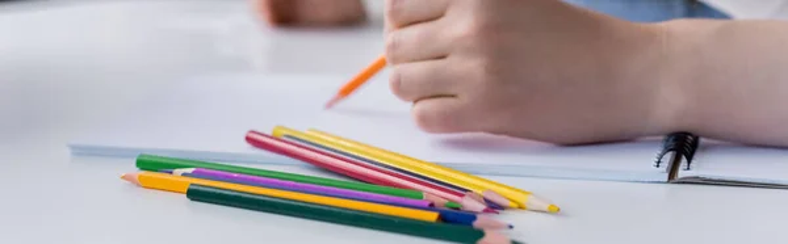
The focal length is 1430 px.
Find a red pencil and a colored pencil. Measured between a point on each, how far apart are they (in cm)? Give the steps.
Red pencil: pixel (356, 169), depth ≈ 72.4 cm
Colored pencil: pixel (418, 205), depth ≈ 65.7 cm
Offset across the image ≈ 3.3 cm
Depth offset = 72.4 − 65.7 = 6.7 cm
Total distance = √(offset across the image² + depth offset²) = √(3.3² + 6.7²) = 7.5 cm
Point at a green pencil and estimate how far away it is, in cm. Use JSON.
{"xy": [294, 177], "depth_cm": 70.1}
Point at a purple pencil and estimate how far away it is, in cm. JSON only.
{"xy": [298, 186], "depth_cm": 68.8}
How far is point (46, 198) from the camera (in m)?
0.724
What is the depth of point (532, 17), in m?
0.786
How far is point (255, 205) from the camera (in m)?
0.684
